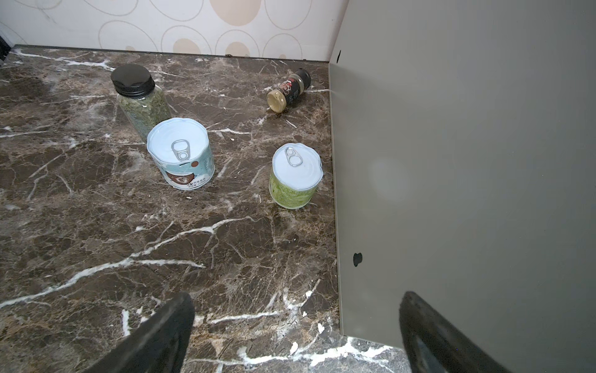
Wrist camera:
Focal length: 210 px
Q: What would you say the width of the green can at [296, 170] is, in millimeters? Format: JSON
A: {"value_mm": 71}
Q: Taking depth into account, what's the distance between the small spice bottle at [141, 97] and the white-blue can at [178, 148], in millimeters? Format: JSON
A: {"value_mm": 71}
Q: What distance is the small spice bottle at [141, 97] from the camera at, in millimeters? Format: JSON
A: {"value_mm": 262}
